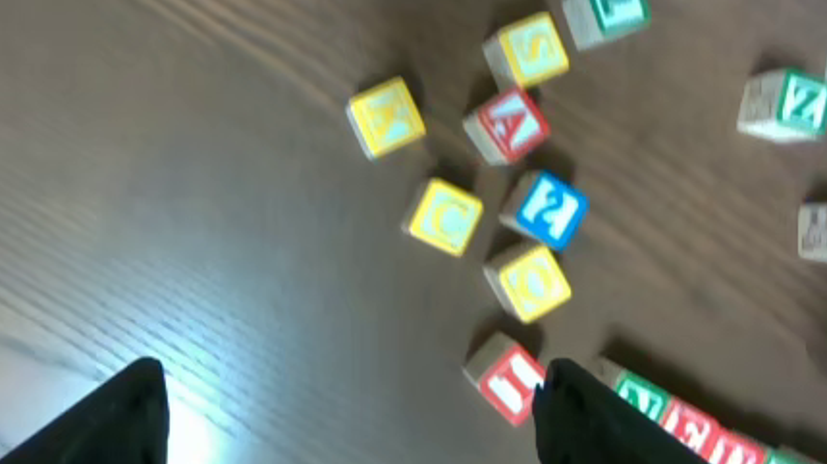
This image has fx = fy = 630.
Operator: Any idea how wide the yellowish block at pixel [525, 276] is (metres)? A rough figure will do.
Robot: 0.03
Operator: Looking at the picture, what's the actual width of the yellow-faced block at pixel [525, 54] (metres)? A rough figure will do.
Robot: 0.04
Operator: gripper aperture needed for the yellowish cube at pixel [444, 218] (metres)? A rough figure will do.
Robot: 0.03
Operator: If I drew a straight line from the yellowish block at pixel [525, 276] to the yellowish cube at pixel [444, 218], how long would it be (metres)? A rough figure will do.
Robot: 0.05
Operator: the depth at the yellow-faced block at pixel [525, 54] (metres)? A rough figure will do.
Robot: 0.32
